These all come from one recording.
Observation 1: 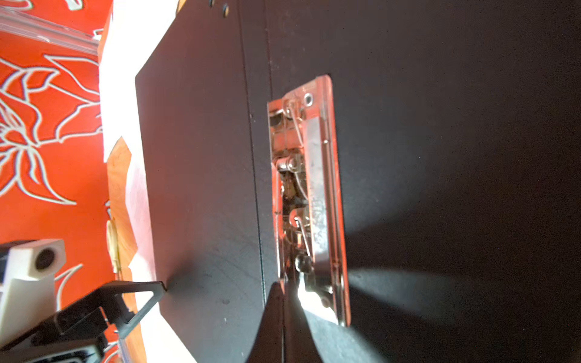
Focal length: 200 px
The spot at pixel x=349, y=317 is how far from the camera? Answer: ~8.6 centimeters
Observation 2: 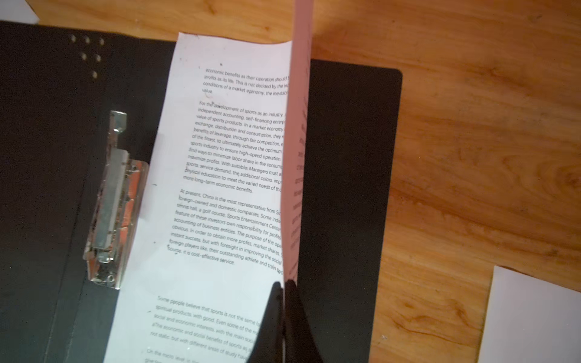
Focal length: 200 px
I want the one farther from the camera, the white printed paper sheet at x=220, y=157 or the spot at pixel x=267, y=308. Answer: The white printed paper sheet at x=220, y=157
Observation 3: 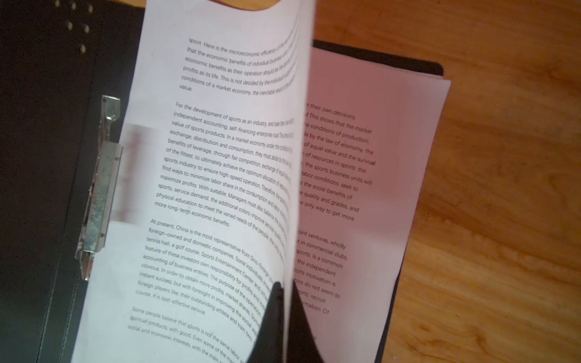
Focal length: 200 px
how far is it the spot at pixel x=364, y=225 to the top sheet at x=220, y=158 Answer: ~11.3 centimeters
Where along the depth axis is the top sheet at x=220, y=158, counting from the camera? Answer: ~15.1 centimeters
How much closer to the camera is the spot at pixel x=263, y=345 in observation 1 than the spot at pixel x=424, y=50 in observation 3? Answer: 8.2 centimeters
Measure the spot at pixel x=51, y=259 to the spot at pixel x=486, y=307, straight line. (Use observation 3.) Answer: ~32.4 centimeters
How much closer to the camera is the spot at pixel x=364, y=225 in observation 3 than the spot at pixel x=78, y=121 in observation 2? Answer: 4.1 centimeters
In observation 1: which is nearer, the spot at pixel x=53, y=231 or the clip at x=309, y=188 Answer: The clip at x=309, y=188
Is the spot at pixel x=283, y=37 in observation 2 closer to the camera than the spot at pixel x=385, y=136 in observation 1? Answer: No
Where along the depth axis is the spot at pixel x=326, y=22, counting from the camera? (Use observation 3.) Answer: ~14.8 centimeters
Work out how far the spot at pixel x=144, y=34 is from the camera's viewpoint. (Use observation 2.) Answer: ~18.8 centimeters
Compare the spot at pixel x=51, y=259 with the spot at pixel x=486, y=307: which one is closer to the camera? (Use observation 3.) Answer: The spot at pixel x=486, y=307
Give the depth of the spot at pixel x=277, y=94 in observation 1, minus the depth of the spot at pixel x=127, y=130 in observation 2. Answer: -7.6 centimeters
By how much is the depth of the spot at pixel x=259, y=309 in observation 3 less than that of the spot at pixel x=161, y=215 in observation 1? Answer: 9.6 centimeters
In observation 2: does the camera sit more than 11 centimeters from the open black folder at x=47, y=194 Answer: Yes
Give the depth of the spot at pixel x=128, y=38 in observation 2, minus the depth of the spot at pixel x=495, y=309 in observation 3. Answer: 5.0 centimeters
